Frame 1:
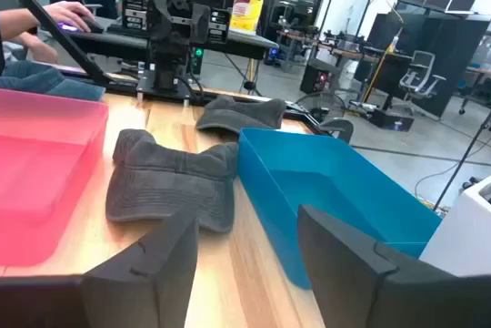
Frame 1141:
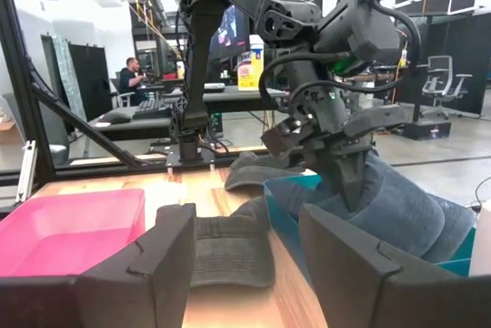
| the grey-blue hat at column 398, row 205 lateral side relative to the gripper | right |
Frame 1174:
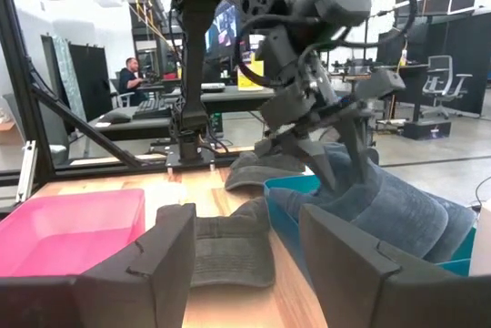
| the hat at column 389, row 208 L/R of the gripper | right |
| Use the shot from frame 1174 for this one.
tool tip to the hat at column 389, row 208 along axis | 200 mm |
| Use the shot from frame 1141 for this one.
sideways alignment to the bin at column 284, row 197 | 72 mm to the right |
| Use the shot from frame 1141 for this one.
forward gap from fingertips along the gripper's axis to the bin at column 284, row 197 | 259 mm |
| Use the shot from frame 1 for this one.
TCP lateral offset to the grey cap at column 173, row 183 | 65 mm to the left |
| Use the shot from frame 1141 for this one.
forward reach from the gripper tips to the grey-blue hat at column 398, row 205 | 202 mm |
